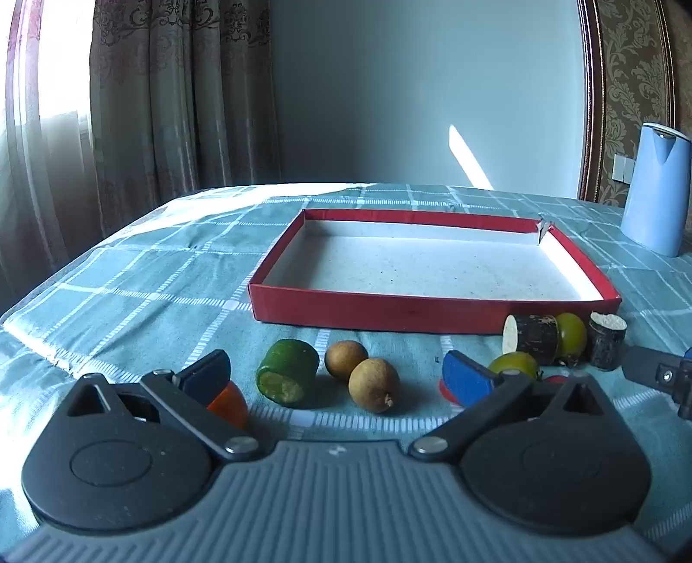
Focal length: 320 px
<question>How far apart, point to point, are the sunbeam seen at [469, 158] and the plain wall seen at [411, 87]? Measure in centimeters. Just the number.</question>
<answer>33.9</answer>
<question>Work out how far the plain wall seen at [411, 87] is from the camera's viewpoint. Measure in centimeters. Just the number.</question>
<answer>101.7</answer>
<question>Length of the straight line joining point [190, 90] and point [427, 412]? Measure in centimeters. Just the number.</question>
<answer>108.2</answer>
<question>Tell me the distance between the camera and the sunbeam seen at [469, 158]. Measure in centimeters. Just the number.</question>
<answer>104.9</answer>
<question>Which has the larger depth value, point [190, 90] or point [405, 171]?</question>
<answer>point [405, 171]</answer>
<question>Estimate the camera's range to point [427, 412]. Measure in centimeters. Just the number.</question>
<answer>16.8</answer>
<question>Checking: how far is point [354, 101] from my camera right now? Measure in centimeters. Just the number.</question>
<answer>112.3</answer>
